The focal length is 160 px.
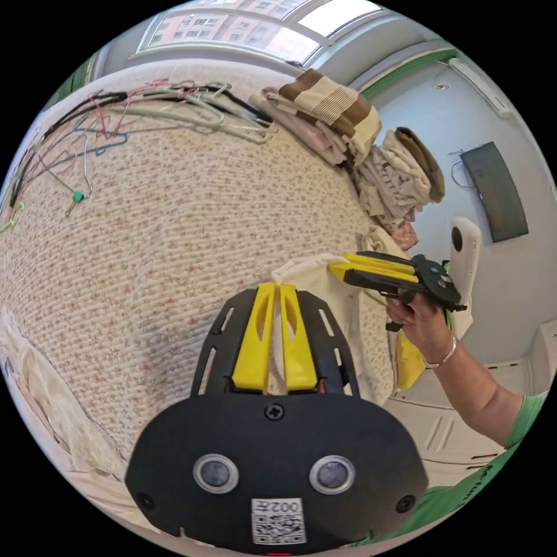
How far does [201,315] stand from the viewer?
0.782 ft

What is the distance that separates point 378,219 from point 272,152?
1.590ft

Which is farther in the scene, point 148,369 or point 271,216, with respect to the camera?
point 271,216

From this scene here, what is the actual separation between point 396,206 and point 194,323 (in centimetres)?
69.3

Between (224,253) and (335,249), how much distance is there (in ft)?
0.93

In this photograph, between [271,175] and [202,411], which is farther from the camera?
[271,175]

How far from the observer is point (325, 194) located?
43.9cm

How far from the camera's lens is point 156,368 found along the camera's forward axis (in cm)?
18.1

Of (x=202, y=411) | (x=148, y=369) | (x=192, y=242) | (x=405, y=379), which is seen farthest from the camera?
(x=405, y=379)

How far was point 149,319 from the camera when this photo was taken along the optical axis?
0.19 meters

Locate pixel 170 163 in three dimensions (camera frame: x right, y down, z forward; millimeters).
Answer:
(-218, -234, 222)

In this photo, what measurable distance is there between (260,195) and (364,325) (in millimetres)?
431

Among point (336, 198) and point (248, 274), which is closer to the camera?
point (248, 274)

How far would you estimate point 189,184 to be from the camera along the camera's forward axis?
24.4 centimetres

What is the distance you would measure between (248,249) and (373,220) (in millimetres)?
553

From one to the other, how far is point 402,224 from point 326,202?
52.9 centimetres

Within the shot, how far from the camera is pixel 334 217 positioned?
442 mm

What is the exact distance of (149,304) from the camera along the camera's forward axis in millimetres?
191

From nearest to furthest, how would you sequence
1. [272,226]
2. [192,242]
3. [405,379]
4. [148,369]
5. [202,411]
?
1. [202,411]
2. [148,369]
3. [192,242]
4. [272,226]
5. [405,379]

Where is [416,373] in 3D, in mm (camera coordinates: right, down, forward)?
(552, 366, 469)

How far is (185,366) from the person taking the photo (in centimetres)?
21.1

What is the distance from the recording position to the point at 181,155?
23.5 cm

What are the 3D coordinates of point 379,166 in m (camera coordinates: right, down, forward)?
(0.340, -0.408, 0.419)
